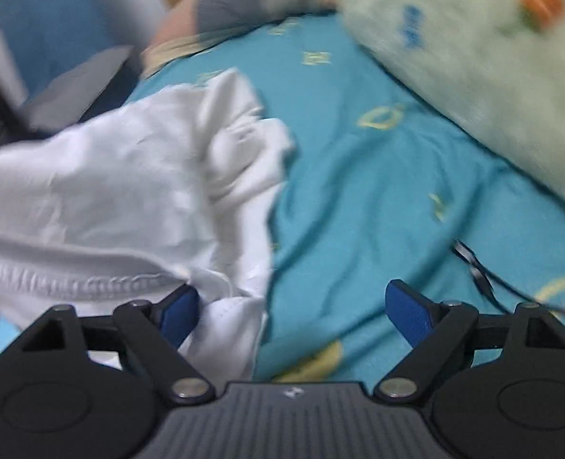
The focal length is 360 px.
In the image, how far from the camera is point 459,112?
0.946 ft

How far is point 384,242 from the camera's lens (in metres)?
0.263

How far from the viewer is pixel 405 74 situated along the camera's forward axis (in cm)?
34.8

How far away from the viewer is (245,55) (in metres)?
0.605

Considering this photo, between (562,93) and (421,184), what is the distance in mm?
147

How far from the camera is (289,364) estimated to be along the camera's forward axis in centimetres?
21.8

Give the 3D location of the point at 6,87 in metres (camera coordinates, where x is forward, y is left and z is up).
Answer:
(1.395, 1.525, 0.734)

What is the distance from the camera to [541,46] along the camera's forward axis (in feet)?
0.575

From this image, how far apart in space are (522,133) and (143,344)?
277mm

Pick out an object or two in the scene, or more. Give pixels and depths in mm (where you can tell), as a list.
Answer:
- pale green blanket [528,62]: 190 mm
- teal bedsheet [385,173]: 311 mm
- white garment [108,182]

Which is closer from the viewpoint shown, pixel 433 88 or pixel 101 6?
pixel 433 88

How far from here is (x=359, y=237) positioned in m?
0.274

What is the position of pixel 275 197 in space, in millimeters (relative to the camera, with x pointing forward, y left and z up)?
(323, 6, 29)

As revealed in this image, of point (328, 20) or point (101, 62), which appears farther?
point (101, 62)

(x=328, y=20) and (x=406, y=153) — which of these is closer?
(x=406, y=153)

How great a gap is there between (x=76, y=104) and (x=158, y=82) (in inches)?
15.21

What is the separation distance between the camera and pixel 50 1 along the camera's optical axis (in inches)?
34.67

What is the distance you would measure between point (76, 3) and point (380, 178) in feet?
3.959
